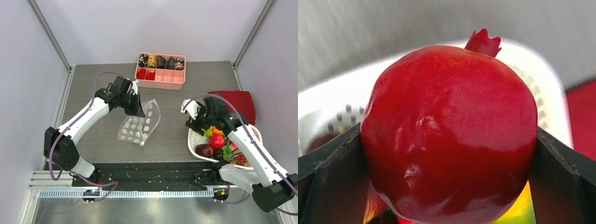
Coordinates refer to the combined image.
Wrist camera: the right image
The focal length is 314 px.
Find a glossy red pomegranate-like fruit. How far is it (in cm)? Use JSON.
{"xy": [450, 133], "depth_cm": 10.2}
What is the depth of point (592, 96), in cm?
34.6
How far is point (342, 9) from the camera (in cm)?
26.8
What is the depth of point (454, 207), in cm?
10.8
